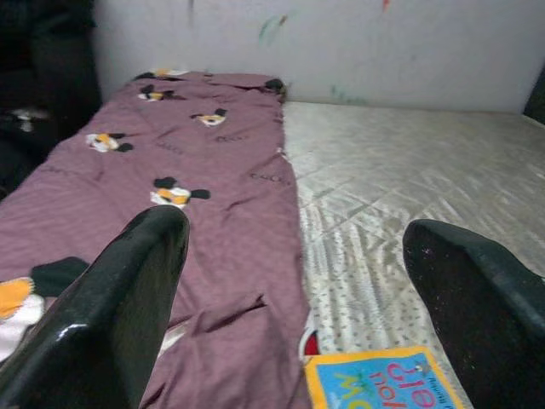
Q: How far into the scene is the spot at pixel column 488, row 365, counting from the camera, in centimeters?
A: 6.8 centimeters.
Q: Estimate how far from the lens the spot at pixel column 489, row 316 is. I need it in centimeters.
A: 6.7 centimeters.
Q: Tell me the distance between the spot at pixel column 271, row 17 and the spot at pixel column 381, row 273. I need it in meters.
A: 1.083 meters.
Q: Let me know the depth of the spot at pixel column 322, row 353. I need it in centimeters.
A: 47.0 centimeters.
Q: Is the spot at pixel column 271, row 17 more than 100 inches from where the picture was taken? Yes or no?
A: No.
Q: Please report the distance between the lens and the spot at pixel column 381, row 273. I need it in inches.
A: 23.9 inches.
